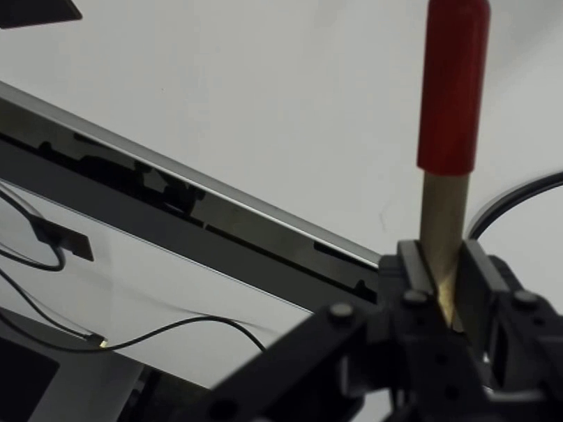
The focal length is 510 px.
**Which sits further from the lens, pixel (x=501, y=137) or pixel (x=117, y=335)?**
Pixel (x=117, y=335).

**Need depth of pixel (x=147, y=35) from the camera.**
Approx. 33.1 cm.

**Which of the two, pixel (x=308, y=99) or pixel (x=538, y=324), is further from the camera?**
Pixel (x=308, y=99).

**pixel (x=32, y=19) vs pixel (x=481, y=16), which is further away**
Pixel (x=32, y=19).

